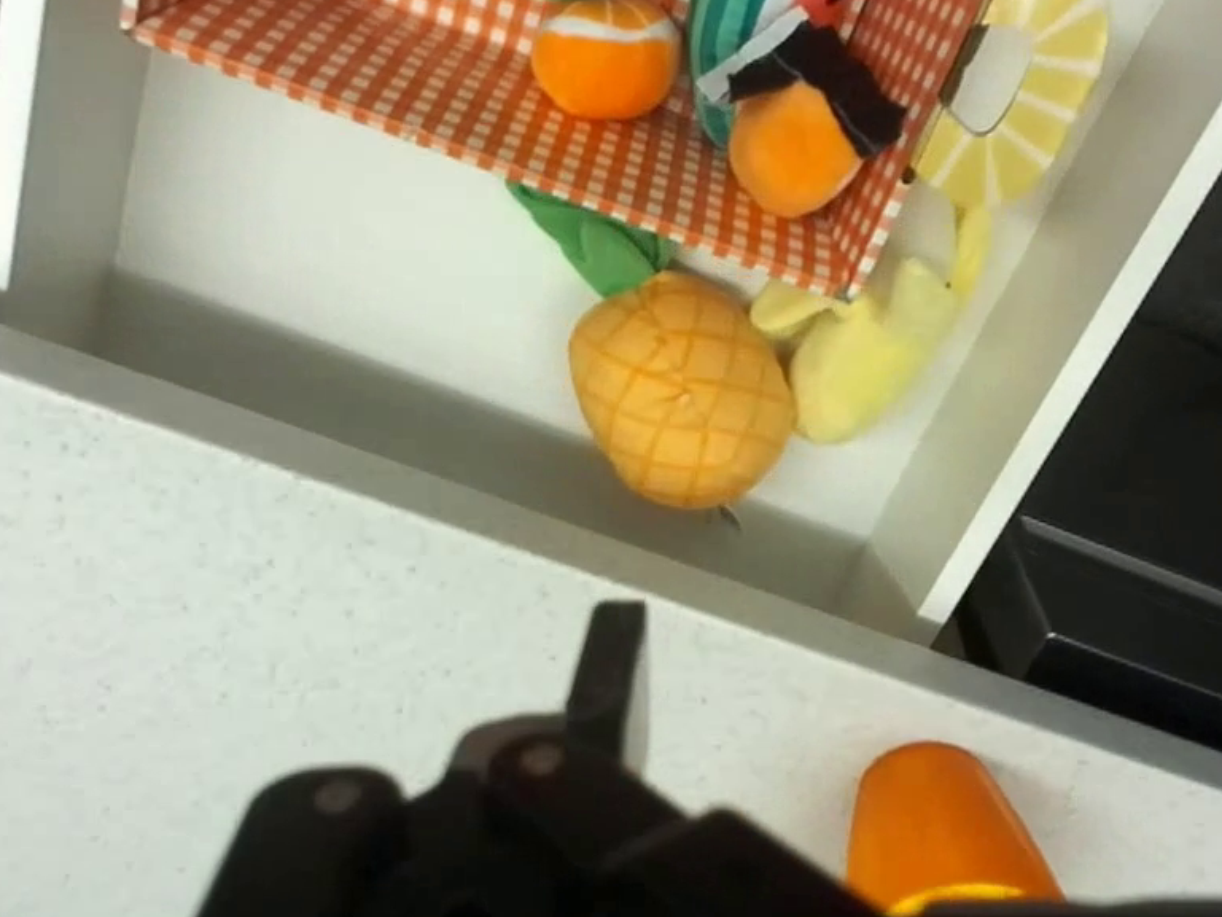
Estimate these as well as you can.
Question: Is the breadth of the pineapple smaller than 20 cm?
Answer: yes

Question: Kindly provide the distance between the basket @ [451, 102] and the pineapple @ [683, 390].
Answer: Around 13.4 cm.

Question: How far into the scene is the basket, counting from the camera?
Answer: About 40.7 cm from the camera.

